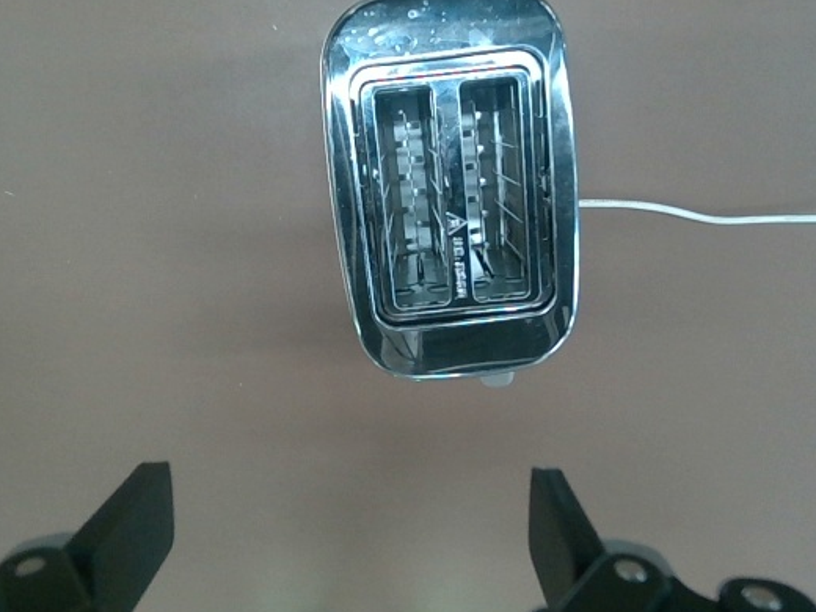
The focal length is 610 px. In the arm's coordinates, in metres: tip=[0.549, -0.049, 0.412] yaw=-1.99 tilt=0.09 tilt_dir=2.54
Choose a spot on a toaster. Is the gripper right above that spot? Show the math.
Toaster: at (449, 242)
Going straight down, the gripper lands at: (381, 277)
Gap right in the picture ≈ 0.044 m
Gap up in the picture ≈ 0.023 m
Picture right, in the arm's axes = (cos(yaw), sin(yaw)) = (cos(-1.99), sin(-1.99)) = (-0.407, -0.913)
Picture up, in the arm's axes = (-sin(yaw), cos(yaw)) = (0.913, -0.407)
Move = gap right * picture right + gap up * picture up = 0.044 * (-0.407, -0.913) + 0.023 * (0.913, -0.407) = (0.003, -0.050) m
Target = tip + move = (0.549, -0.049) + (0.003, -0.050) = (0.552, -0.099) m
Distance to move = sqrt(0.003^2 + (-0.050)^2) = 0.050 m
Lined up (within 0.02 m)? 0.050 >= 0.02, so no
